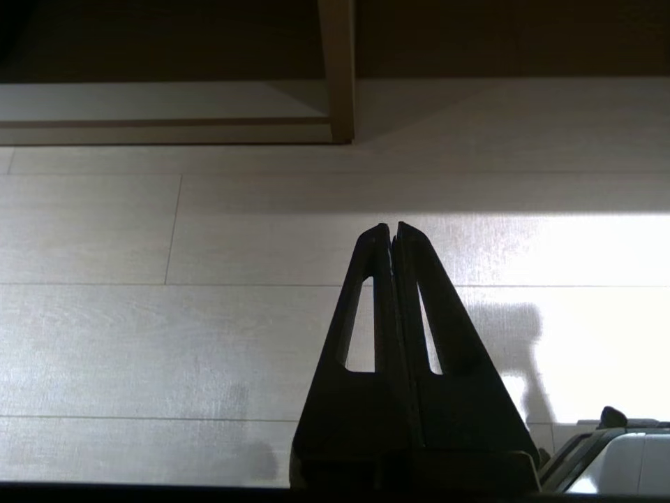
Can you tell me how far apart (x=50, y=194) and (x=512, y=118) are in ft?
2.617

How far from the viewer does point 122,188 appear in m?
0.779

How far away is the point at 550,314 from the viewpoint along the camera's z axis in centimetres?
66.1

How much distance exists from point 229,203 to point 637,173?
0.671 metres

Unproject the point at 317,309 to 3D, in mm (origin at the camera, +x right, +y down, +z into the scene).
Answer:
(-24, 87, 689)

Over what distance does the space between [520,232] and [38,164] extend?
2.696 ft

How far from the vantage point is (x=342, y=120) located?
717 millimetres

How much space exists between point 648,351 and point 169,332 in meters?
0.702

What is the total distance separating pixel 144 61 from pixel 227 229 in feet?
1.046

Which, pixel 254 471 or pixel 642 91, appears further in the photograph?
pixel 642 91

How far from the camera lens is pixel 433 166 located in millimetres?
753

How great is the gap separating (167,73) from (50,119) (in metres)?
0.200

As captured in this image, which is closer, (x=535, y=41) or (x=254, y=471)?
(x=254, y=471)

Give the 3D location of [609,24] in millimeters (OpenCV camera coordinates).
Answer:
(510, -422, 822)

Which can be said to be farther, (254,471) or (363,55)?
(363,55)

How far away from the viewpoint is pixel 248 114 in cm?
72.2

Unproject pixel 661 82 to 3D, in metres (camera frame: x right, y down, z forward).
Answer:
(0.575, -0.297, 0.776)

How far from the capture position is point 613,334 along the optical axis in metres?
0.645

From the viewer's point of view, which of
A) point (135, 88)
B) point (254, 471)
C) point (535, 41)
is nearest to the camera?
point (254, 471)

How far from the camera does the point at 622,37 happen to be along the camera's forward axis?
811 mm

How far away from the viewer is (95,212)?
2.522 ft

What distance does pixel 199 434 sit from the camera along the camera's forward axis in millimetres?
641

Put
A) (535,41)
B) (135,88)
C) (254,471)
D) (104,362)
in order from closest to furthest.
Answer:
(254,471) → (104,362) → (135,88) → (535,41)
